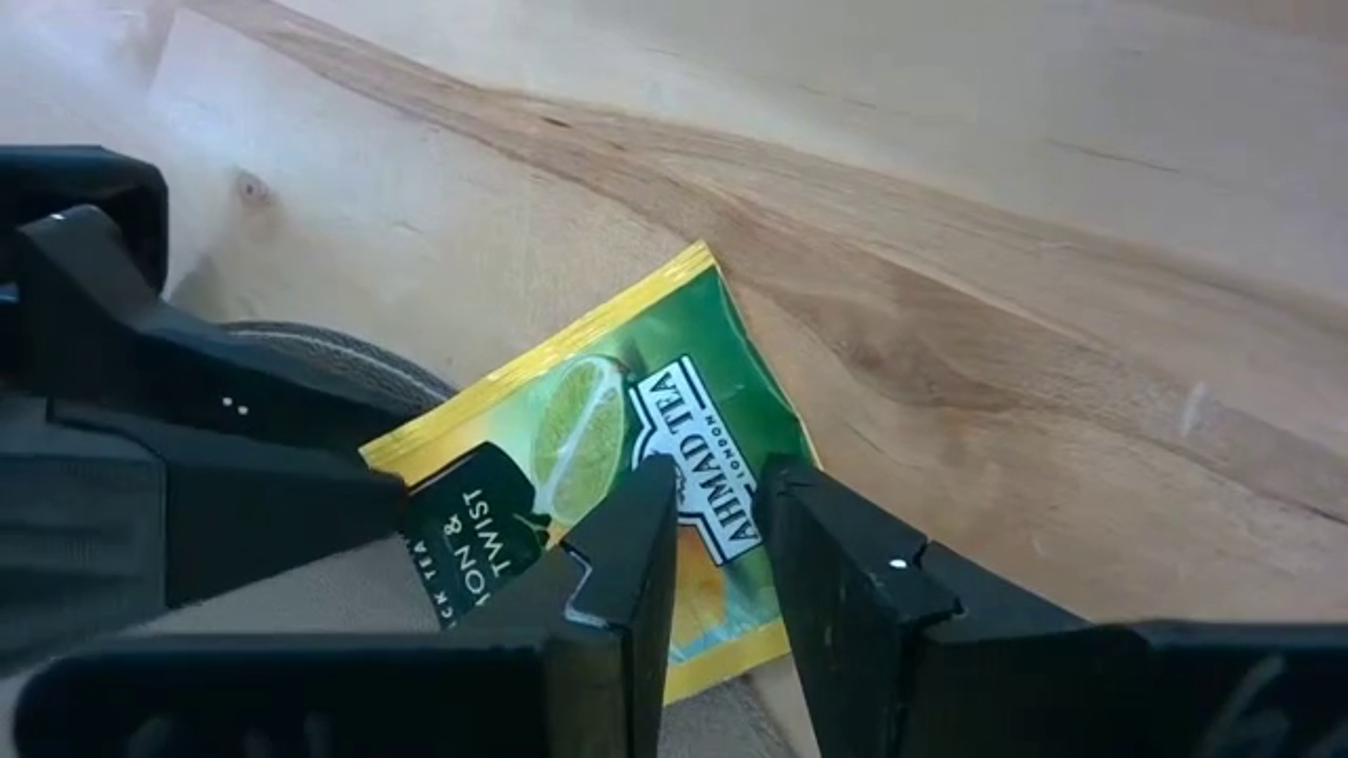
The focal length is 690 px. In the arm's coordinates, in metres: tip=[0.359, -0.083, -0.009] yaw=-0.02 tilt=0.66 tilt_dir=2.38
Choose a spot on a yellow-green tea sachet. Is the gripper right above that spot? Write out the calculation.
Yellow-green tea sachet: at (601, 455)
Spot straight below the gripper: (735, 494)
Error right in the image ~ -0.019 m
Error up in the image ~ 0.007 m
Image right, in the arm's axes = (cos(yaw), sin(yaw)) = (cos(-0.02), sin(-0.02)) = (1.000, -0.020)
Image up, in the arm's axes = (-sin(yaw), cos(yaw)) = (0.020, 1.000)
Move = error right * image right + error up * image up = -0.019 * (1.000, -0.020) + 0.007 * (0.020, 1.000) = (-0.019, 0.007) m
Target = tip + move = (0.359, -0.083) + (-0.019, 0.007) = (0.340, -0.076) m
Length of the move = sqrt((-0.019)**2 + 0.007**2) = 0.02025 m
Lined up (within 0.02 m)? 0.02025 >= 0.02, so no
